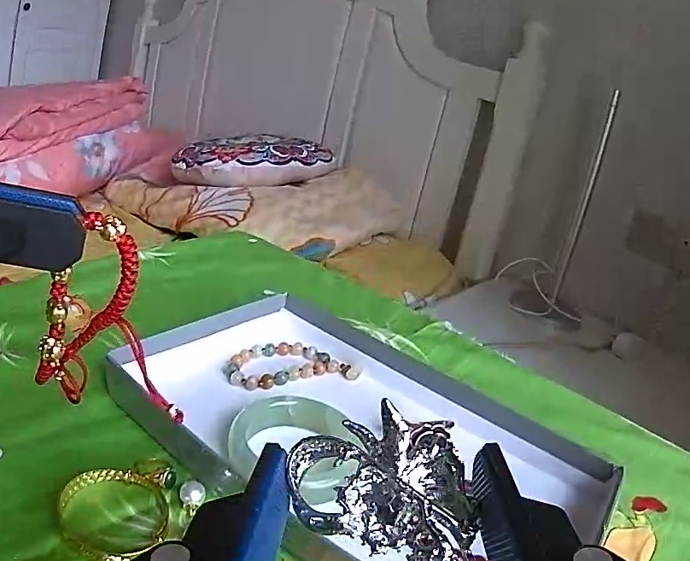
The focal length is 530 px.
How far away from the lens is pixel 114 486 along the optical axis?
246mm

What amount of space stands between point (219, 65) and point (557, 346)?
4.252 ft

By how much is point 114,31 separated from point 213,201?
5.133 ft

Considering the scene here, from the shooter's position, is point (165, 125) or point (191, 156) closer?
point (191, 156)

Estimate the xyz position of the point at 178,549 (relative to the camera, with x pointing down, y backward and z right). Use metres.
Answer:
(0.044, -0.076, -0.028)

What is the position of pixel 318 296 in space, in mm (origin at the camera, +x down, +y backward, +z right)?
(15, -501, -25)

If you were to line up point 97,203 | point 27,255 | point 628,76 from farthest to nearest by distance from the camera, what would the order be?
point 97,203 → point 628,76 → point 27,255

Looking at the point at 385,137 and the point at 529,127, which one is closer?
the point at 529,127

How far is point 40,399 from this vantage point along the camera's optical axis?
29.2 centimetres

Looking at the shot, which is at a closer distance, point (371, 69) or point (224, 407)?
point (224, 407)

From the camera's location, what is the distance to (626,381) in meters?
0.776

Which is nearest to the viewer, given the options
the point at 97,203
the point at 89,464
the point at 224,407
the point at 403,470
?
the point at 403,470

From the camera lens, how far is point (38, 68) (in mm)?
1871

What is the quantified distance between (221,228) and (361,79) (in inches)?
21.79

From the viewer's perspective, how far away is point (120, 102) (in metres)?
1.208

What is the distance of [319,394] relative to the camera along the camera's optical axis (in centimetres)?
35.7

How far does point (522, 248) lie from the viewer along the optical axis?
3.610 ft

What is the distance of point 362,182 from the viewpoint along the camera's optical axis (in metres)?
1.203

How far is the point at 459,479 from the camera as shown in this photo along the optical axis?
0.111 metres

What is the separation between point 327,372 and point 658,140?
0.879 metres

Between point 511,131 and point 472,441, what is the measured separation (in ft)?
2.785

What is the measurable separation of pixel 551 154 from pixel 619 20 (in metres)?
0.334

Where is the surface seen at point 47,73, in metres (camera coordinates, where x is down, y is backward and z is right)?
(-0.927, -1.915, -1.304)
